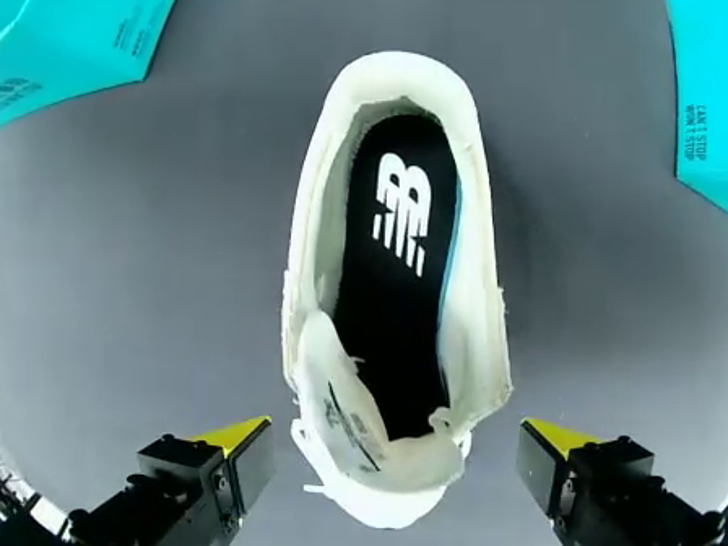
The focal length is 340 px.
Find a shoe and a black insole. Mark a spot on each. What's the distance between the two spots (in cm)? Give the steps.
Shoe: at (395, 355), depth ~ 17.4 cm
Black insole: at (402, 200), depth ~ 16.0 cm
Difference across the image ~ 7.6 cm
Depth difference = 17.4 - 16.0 = 1.4 cm
Straight-line distance = sqrt(difference across the image**2 + depth difference**2) = sqrt(7.6**2 + 1.4**2) = 7.7 cm
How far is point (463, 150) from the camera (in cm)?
10.6
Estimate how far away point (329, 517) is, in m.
0.272
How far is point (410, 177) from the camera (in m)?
0.155
